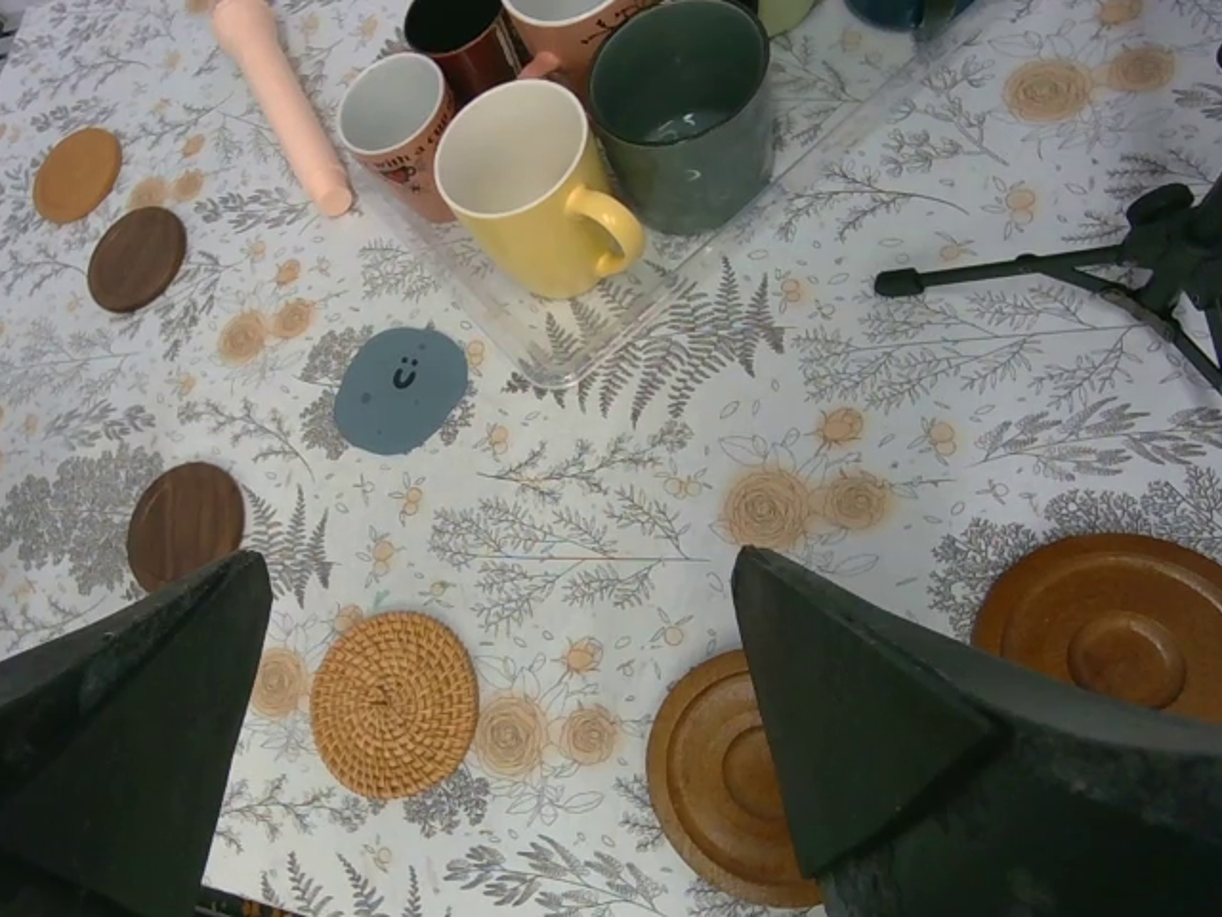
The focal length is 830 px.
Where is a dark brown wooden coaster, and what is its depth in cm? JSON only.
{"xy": [184, 533], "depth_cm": 52.9}
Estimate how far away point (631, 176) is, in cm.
42.4
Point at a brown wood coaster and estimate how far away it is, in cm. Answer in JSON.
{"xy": [1117, 612], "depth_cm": 33.9}
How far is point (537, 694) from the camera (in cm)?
42.2
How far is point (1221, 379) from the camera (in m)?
0.343
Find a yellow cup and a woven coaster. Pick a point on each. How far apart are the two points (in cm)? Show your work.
Yellow cup: at (522, 176), depth: about 43.4 cm
Woven coaster: at (392, 692), depth: about 44.4 cm
Gap in the image plane: about 28.3 cm
Depth gap = 44.4 - 43.4 = 1.0 cm
Distance = sqrt(gap in the image plane^2 + depth gap^2) = sqrt(28.3^2 + 1.0^2) = 28.3 cm
